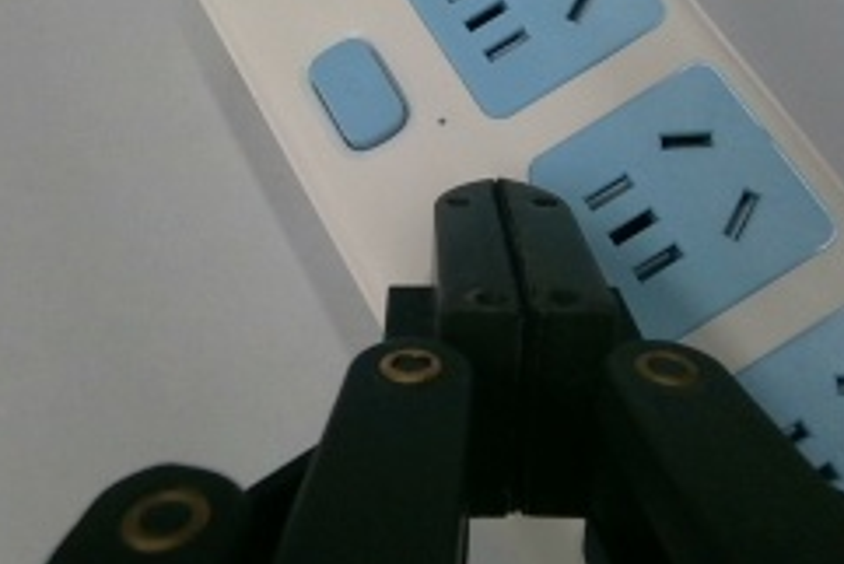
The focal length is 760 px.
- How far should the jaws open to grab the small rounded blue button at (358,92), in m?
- Around 0.012 m across.
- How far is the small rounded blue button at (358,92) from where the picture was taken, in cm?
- I'd say 12.5 cm.
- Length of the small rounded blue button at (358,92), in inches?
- About 0.7 in.
